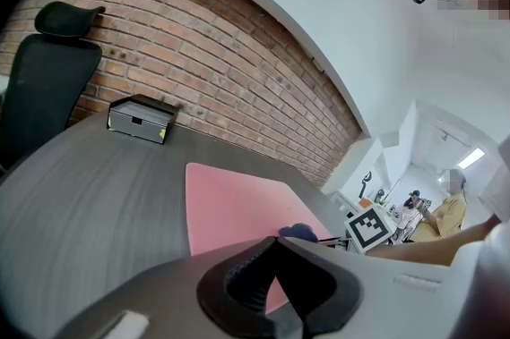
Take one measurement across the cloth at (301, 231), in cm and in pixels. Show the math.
Real span ≈ 8.4 cm
Opposite edges: (281, 228), (315, 233)
Apparent span = √((315 − 281)² + (233 − 228)²) = 34 px
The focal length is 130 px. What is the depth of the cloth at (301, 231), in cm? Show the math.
Depth = focal length × real span / apparent span = 130 × 8.4 / 34 = 32.1 cm
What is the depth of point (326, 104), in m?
0.899
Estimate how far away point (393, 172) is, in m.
2.714
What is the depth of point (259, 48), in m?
0.511
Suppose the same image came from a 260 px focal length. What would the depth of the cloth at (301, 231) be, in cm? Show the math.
Depth = focal length × real span / apparent span = 260 × 8.4 / 34 = 64.2 cm
